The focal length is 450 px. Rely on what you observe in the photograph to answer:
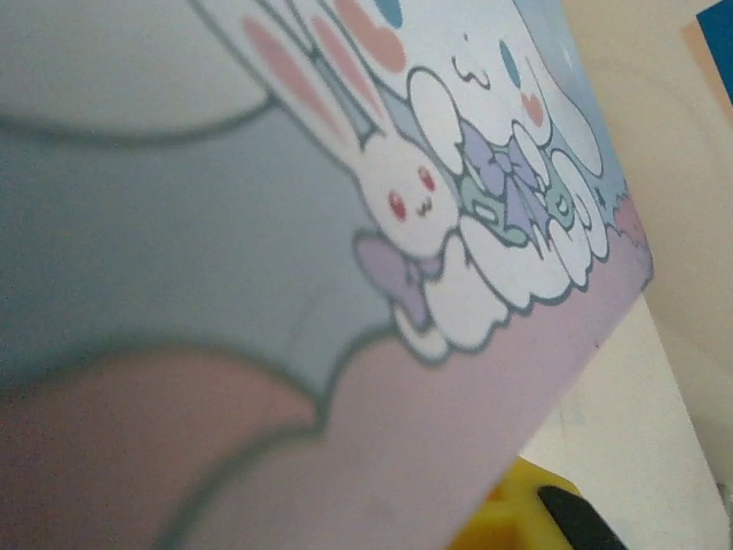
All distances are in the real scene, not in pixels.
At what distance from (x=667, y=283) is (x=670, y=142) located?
6.14 inches

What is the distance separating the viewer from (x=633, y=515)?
26.1 cm

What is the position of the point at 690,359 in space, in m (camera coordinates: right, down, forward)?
(0.364, 0.096, 0.503)

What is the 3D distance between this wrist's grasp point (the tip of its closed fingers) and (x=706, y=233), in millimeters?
536

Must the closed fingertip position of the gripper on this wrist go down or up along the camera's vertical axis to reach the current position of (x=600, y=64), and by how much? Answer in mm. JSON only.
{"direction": "up", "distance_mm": 278}

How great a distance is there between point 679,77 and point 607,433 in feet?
1.363

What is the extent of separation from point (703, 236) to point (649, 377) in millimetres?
201

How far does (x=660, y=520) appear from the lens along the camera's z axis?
0.955ft

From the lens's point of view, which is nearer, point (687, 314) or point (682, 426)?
point (682, 426)

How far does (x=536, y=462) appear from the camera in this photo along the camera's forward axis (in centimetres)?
19.3

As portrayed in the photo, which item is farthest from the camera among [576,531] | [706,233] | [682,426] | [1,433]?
[706,233]

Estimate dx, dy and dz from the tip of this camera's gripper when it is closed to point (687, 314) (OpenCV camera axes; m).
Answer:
(0.357, 0.010, 0.405)

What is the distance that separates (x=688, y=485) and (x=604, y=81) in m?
0.425

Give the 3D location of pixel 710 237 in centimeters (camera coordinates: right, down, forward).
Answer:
(36.8, -3.9, 47.8)

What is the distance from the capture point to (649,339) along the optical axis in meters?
0.428

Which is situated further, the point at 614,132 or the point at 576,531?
the point at 614,132

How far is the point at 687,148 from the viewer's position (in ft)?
1.574

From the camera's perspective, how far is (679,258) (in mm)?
496

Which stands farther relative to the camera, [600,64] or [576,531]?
[600,64]

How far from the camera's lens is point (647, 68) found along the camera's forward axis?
491 millimetres

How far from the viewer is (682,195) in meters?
0.488

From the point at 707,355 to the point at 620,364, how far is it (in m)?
0.252

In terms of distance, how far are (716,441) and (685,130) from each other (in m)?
0.347

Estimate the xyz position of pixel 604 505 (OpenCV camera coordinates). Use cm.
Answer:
(12.4, 12.2, 23.4)

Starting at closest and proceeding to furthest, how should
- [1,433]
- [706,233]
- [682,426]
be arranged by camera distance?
[1,433]
[682,426]
[706,233]

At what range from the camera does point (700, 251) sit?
19.08 inches

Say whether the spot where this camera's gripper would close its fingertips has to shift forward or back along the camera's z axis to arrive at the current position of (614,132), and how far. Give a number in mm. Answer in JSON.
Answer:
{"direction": "forward", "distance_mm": 424}
